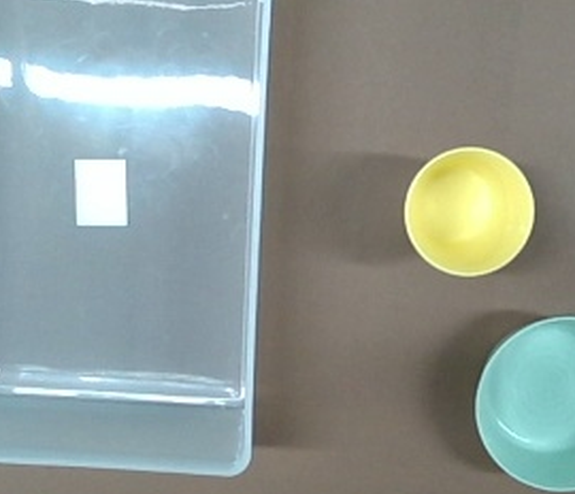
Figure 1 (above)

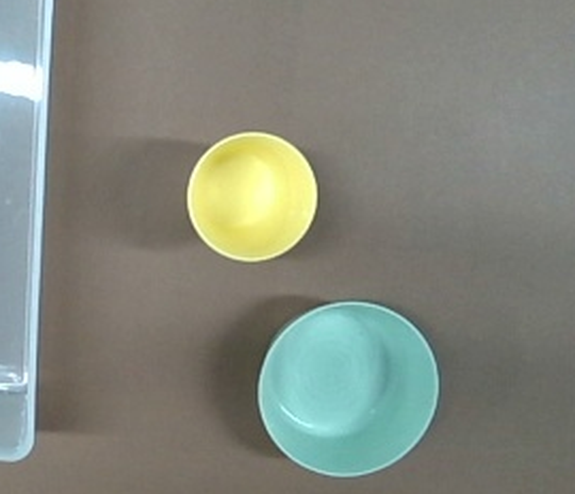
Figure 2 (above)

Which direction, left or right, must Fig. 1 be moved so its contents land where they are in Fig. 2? left
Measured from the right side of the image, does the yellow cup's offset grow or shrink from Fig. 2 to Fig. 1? shrink
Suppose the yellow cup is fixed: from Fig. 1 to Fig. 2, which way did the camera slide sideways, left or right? right
